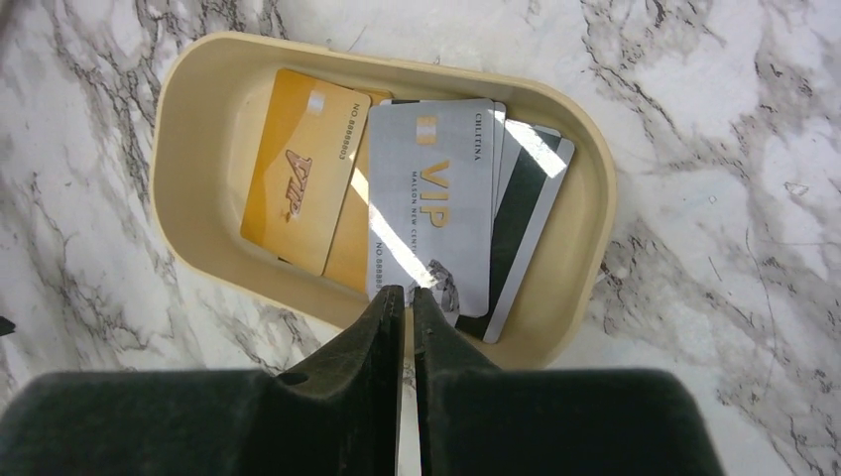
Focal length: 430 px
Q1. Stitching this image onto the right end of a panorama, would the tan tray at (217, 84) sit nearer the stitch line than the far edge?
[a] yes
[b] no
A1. [a]

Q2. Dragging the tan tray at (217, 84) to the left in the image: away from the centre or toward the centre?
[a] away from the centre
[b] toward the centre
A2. [a]

